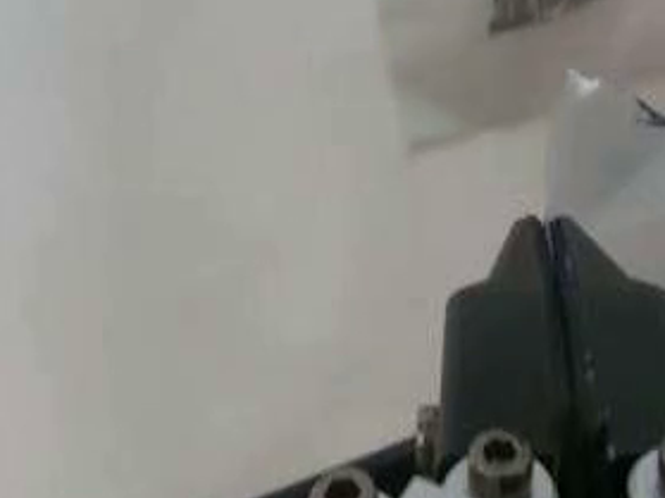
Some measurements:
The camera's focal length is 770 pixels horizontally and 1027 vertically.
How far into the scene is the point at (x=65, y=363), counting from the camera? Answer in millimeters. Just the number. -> 552
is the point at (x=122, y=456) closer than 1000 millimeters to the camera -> Yep.
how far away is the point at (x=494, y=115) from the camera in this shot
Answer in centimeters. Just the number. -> 49.4
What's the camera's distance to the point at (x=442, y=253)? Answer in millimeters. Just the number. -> 538
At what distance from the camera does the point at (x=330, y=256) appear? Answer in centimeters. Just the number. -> 53.3
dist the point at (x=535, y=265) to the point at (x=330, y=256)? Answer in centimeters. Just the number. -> 41.3
